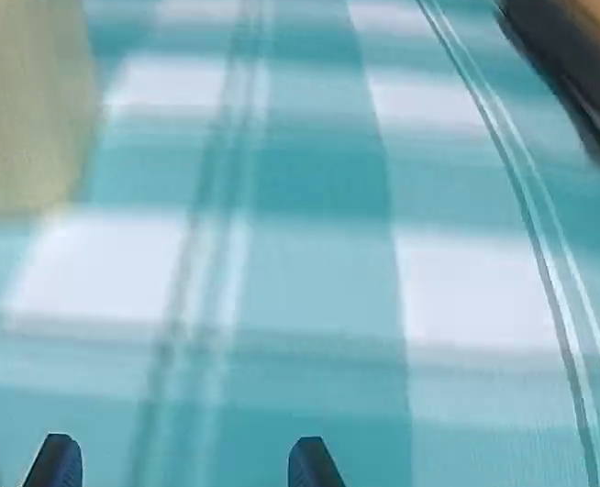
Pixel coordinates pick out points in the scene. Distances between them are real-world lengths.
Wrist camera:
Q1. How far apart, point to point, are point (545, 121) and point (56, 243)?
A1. About 0.349 m.

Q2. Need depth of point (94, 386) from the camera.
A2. Approximately 0.204 m.

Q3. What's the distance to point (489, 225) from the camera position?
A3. It's about 0.296 m away.

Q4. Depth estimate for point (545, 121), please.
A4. It's 0.394 m away.

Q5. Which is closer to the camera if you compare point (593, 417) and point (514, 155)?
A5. It looks like point (593, 417) is nearer.

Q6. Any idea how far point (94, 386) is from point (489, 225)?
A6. My estimate is 0.216 m.

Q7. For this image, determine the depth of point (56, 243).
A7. I'd estimate 0.260 m.

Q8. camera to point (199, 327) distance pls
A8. Estimated at 0.231 m.

